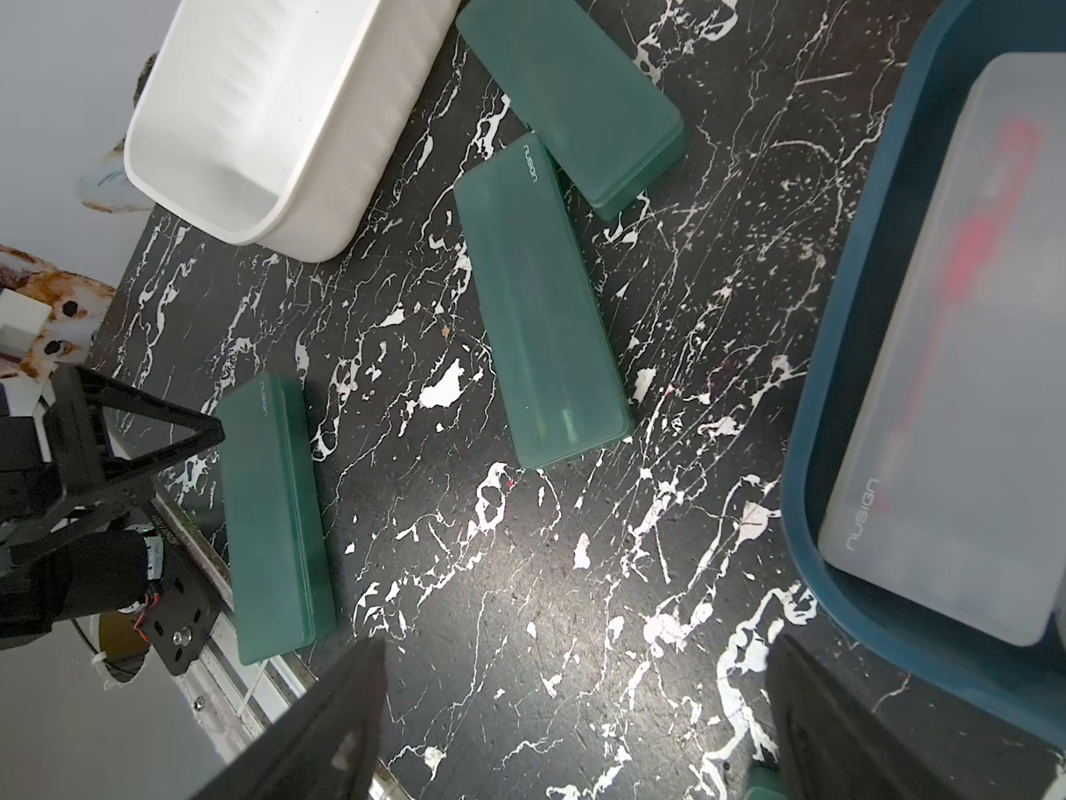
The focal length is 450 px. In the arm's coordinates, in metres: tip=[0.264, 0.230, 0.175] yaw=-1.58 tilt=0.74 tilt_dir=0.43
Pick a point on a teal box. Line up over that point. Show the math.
Teal box: at (814, 429)
Going straight down, the gripper lands at: (687, 563)
Gap right in the picture: about 0.058 m
Gap up in the picture: about 0.057 m
Picture right, in the arm's axes = (cos(yaw), sin(yaw)) = (cos(-1.58), sin(-1.58)) = (-0.009, -1.000)
Picture up, in the arm's axes = (-sin(yaw), cos(yaw)) = (1.000, -0.009)
Move = gap right * picture right + gap up * picture up = 0.058 * (-0.009, -1.000) + 0.057 * (1.000, -0.009) = (0.056, -0.059) m
Goal = tip + move = (0.264, 0.230) + (0.056, -0.059) = (0.320, 0.171) m
Distance to move = sqrt(0.056^2 + (-0.059)^2) = 0.081 m
Lined up before moving (within 0.02 m)? 0.081 >= 0.02, so no
